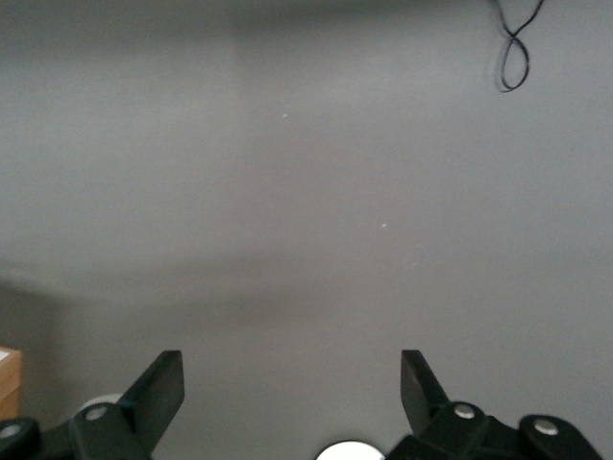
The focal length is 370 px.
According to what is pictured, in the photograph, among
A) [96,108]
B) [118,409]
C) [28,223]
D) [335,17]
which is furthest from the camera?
[28,223]

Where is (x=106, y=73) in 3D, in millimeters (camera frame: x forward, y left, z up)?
(559, 302, 236)

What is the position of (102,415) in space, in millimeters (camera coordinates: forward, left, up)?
(104, 57, -52)

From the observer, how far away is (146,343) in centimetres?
67.0

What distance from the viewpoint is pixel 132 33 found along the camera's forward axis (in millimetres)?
543

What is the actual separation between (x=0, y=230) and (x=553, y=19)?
92.4 cm

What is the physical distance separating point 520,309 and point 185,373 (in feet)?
1.981

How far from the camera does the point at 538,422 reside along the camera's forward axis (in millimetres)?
96

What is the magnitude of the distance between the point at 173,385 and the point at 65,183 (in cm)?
58.9

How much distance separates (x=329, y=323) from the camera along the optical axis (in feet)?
2.121

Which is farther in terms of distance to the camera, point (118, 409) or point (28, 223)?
point (28, 223)

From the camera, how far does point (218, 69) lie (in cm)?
55.2

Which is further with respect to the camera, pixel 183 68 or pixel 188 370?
pixel 188 370

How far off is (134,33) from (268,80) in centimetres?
20.6

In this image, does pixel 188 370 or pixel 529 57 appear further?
pixel 188 370

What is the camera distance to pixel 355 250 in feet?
2.009

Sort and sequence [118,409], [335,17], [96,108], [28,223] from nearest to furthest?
[118,409] < [335,17] < [96,108] < [28,223]

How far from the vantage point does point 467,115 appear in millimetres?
554

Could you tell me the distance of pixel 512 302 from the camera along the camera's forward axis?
0.625m

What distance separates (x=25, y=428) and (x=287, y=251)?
521mm

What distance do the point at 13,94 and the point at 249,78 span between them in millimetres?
366

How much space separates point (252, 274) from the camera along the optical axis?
62.9 centimetres

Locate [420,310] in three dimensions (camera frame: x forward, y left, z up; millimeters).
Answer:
(634, -195, -138)
